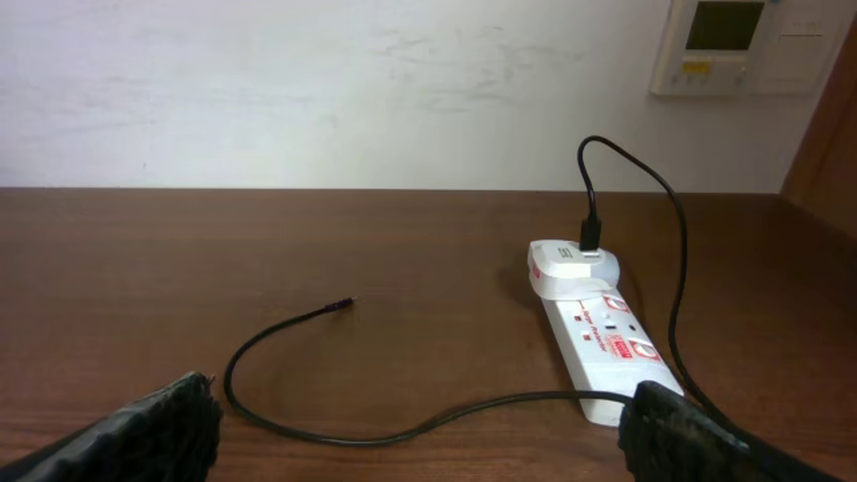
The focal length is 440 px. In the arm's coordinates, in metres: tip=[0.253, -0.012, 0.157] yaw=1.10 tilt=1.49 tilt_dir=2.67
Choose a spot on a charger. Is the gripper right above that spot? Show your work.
Charger: at (573, 272)
Going straight down, the gripper lands: below the picture
Offset right in the picture ≈ 0.121 m
Offset up in the picture ≈ 0.233 m
Picture right, in the arm's axes = (cos(yaw), sin(yaw)) = (cos(1.10), sin(1.10)) = (0.454, 0.891)
Picture up, in the arm's axes = (-sin(yaw), cos(yaw)) = (-0.891, 0.454)
Move = offset right × picture right + offset up × picture up = 0.121 × (0.454, 0.891) + 0.233 × (-0.891, 0.454) = (-0.153, 0.214) m
New position = tip + move = (0.253, -0.012) + (-0.153, 0.214) = (0.100, 0.202) m
Distance to move = √((-0.153)² + 0.214²) = 0.263 m
Lined up (within 0.02 m)? 0.263 ≥ 0.02, so no
